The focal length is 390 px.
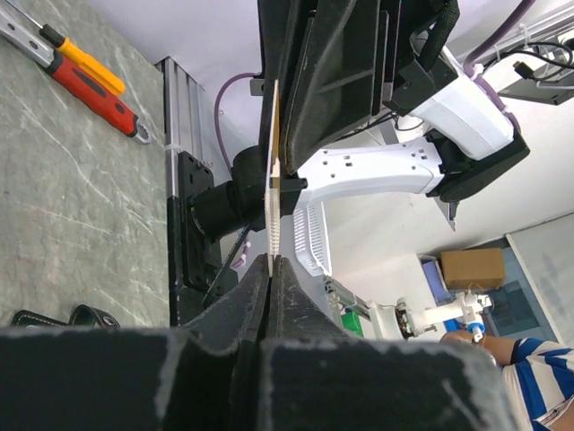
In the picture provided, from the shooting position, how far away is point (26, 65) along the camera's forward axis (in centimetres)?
35.9

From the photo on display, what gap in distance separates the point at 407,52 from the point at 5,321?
334 millimetres

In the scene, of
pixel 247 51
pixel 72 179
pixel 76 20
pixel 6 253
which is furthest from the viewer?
pixel 247 51

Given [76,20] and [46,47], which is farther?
[76,20]

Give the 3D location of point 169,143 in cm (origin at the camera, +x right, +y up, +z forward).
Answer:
(-16.1, 9.9, 53.6)

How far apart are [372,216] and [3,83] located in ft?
5.221

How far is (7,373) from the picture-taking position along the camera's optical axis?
0.031 meters

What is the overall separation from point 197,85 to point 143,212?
0.341 meters

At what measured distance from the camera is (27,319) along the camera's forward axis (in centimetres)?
27.0

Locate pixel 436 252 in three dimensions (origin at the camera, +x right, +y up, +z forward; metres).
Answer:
(0.964, -0.241, 2.484)

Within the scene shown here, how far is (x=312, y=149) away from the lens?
0.162 meters

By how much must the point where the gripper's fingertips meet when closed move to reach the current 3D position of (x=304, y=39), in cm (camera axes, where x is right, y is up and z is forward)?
(1.2, 8.9, 0.5)

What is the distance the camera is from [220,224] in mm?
489

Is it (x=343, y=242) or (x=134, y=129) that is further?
(x=343, y=242)

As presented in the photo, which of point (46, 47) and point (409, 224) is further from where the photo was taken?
point (409, 224)

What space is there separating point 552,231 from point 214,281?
2618 mm

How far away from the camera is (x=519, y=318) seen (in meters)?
2.331

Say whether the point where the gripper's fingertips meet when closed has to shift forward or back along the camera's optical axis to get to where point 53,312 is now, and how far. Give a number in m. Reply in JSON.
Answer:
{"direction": "forward", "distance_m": 0.143}

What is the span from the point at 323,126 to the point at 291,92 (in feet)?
0.094

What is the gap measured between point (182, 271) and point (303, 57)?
347 millimetres

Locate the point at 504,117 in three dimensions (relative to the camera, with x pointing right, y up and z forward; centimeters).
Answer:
(23.8, 10.7, 41.9)

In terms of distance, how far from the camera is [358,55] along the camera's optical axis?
7.32 inches

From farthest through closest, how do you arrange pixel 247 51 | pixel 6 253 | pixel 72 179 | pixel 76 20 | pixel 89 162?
pixel 247 51
pixel 76 20
pixel 89 162
pixel 72 179
pixel 6 253

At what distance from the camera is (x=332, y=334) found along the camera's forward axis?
76 millimetres

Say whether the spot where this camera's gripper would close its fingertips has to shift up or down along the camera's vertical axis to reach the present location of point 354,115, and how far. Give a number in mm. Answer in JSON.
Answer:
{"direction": "up", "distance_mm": 68}

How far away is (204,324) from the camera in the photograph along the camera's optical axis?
0.264 ft

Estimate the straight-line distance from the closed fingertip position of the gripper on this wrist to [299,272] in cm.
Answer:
65.1
